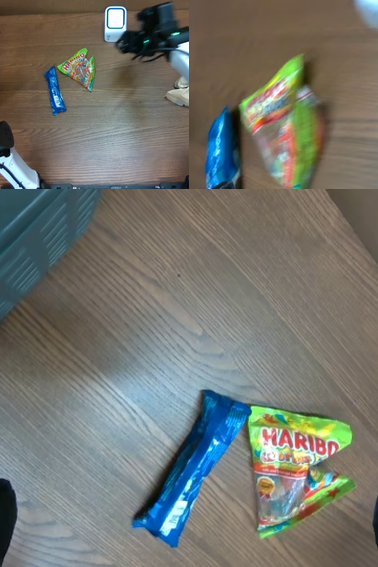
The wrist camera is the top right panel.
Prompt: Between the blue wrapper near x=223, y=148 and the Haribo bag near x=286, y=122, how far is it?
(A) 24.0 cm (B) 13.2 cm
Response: B

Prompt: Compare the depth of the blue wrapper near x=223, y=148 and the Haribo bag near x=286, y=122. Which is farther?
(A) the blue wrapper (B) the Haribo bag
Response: A

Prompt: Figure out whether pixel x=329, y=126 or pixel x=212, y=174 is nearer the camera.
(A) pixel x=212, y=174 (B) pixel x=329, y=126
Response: B

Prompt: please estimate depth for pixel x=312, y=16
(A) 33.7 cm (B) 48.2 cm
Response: A

